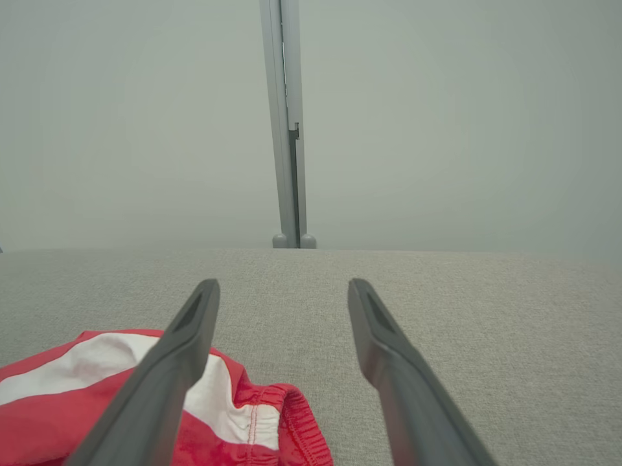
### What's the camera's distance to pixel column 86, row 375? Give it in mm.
198 millimeters

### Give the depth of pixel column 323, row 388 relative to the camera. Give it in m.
0.246 meters

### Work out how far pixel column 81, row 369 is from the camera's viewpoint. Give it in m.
0.200 meters

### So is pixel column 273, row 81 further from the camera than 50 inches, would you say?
No

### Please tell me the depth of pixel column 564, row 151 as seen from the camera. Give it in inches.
26.3 inches

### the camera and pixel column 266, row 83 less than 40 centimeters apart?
No

